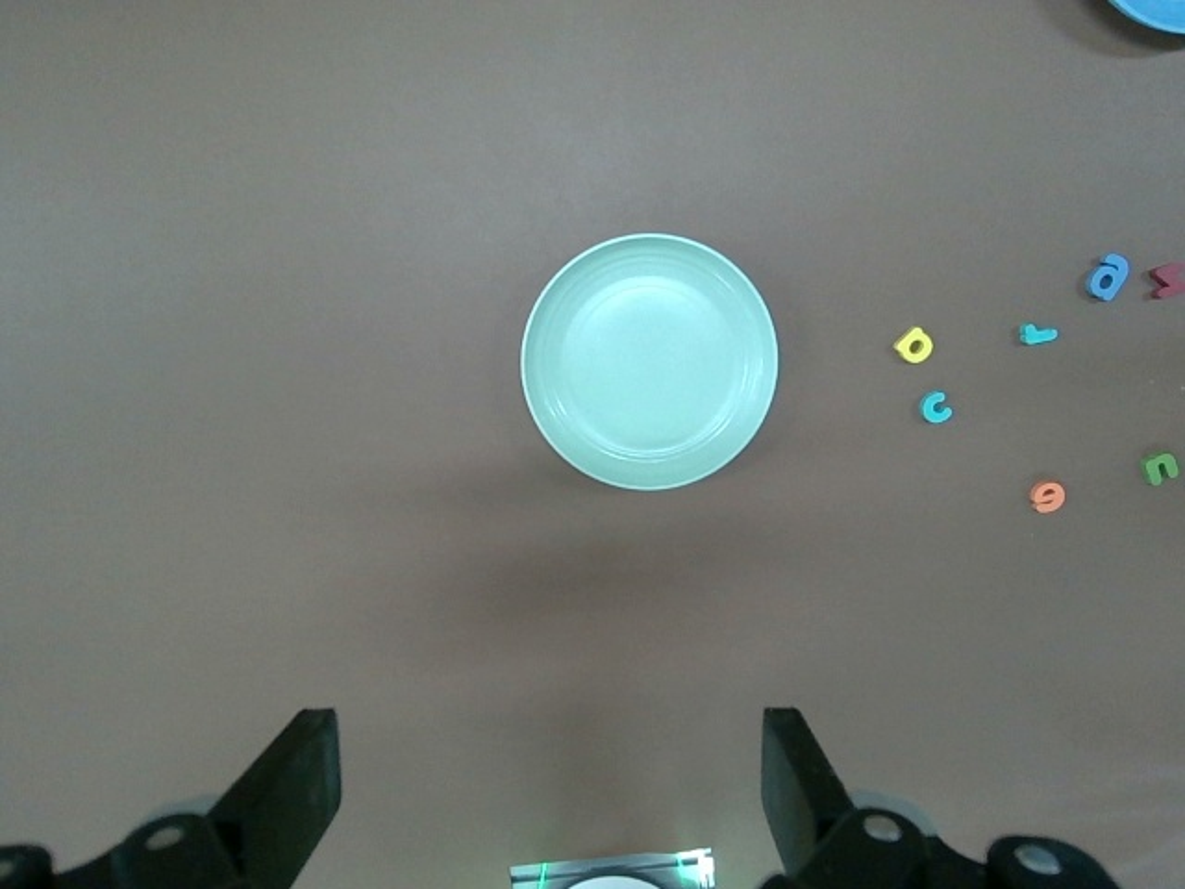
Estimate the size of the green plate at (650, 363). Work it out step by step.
Actual size ≈ 19.8 cm
Edge pixels: (521, 362), (778, 362)
Size in pixels = 778 - 521 = 257 px
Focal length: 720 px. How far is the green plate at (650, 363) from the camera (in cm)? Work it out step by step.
Distance = focal length × actual size / size in pixels = 720 × 19.8 / 257 = 55.5 cm
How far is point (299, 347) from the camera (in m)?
0.57
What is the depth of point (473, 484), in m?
0.60
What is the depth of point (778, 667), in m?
0.63
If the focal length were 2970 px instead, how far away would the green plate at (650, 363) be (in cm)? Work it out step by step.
Distance = focal length × actual size / size in pixels = 2970 × 19.8 / 257 = 228.8 cm
